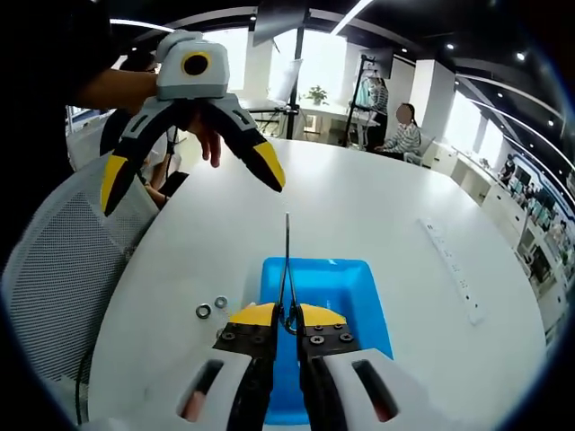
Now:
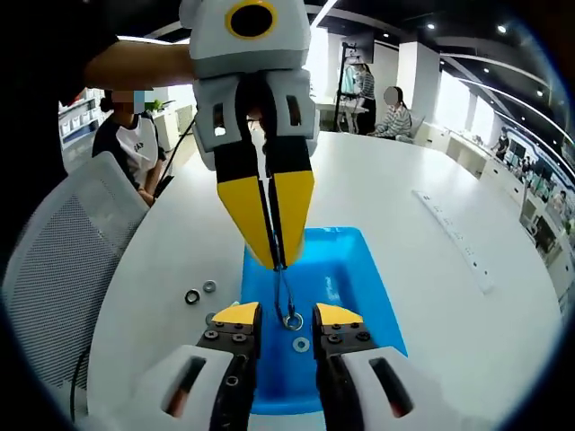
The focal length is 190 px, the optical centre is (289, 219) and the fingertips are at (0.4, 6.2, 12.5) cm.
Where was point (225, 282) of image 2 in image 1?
[237, 298]
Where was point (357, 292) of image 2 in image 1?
[358, 316]
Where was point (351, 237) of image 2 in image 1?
[357, 269]
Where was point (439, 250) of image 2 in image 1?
[436, 282]
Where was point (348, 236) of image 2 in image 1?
[354, 268]
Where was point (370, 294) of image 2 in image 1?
[369, 319]
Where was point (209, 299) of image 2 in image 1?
[220, 314]
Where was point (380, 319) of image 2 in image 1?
[375, 339]
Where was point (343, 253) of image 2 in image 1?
[348, 282]
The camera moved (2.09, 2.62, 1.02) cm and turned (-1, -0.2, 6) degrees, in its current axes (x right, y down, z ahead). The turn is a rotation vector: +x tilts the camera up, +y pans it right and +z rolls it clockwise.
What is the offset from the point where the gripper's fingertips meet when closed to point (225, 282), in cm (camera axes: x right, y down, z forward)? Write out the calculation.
Same point in image 1: (237, 298)
Lens distortion: small
Without the rotation = (237, 298) rotated by (1, 0.2, -6) degrees = (246, 299)
Parallax in x = 246 - 225 = 21 px
Pixels from centre = 246 - 289 = -43 px
Depth = (focal length × move right - pixels from centre × move ahead) / parallax = (190 × 2.09 - (-43) × 1.02) / 21 = (397.1 - (-43.86)) / 21 = 440.96 / 21 = 21.0 cm
Right of the camera ≈ -7.6 cm
Down from the camera ≈ 7.6 cm
Offset = (right, down, depth) - fingertips = (-7.6, 7.6, 21.0) - (0.4, 6.2, 12.5) = (-8.0, 1.4, 8.5) cm
Would closing now pinch that exact spot? no
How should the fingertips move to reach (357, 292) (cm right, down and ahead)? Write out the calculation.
Same point in image 1: (358, 316)
Lens distortion: too large to triangulate
Depth by eye ≈ 18.2 cm
Right of the camera ≈ 7.2 cm
Down from the camera ≈ 7.8 cm
Offset = (right, down, depth) - fingertips = (7.2, 7.8, 18.2) - (0.4, 6.2, 12.5) = (6.8, 1.6, 5.7) cm
Would closing now pinch that exact spot? no
